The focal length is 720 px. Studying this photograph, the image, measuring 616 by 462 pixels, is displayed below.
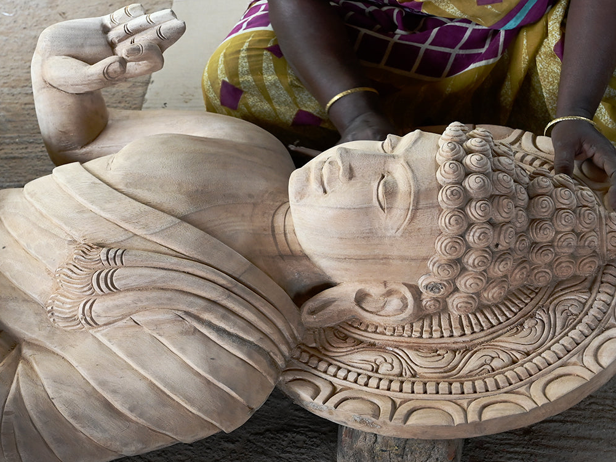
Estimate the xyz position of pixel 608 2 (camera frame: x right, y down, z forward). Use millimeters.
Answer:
(775, -593, 1886)

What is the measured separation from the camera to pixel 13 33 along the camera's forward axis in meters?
3.17

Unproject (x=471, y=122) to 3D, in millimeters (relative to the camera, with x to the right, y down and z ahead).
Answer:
(534, -357, 2377)

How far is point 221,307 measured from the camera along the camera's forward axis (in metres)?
1.49

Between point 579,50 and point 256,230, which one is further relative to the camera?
point 579,50

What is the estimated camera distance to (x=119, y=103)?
2886 mm

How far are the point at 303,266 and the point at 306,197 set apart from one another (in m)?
0.19

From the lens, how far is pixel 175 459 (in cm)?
198

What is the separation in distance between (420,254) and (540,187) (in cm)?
30

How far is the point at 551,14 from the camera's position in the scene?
2037 millimetres

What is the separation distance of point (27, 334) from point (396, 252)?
0.81 meters

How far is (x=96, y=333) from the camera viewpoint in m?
1.49

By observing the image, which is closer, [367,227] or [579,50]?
[367,227]

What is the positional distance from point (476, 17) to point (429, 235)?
81cm

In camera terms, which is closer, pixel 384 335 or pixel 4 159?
pixel 384 335

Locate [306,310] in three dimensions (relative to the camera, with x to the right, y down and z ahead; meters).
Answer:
(0.00, 0.17, 1.59)

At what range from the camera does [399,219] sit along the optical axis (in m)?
1.47

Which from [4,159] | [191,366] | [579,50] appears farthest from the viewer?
[4,159]

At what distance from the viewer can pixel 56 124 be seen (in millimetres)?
1835

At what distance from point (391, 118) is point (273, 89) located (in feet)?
1.28

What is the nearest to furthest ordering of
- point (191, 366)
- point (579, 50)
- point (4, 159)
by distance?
point (191, 366) → point (579, 50) → point (4, 159)

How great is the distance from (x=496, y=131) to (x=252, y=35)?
0.84 metres

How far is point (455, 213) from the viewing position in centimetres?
146
